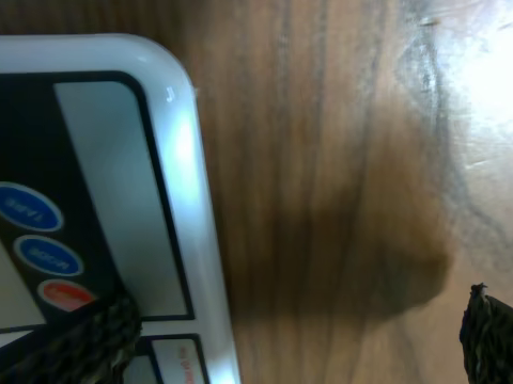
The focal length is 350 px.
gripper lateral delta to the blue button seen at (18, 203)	left by 63 mm
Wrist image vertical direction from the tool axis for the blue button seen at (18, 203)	up
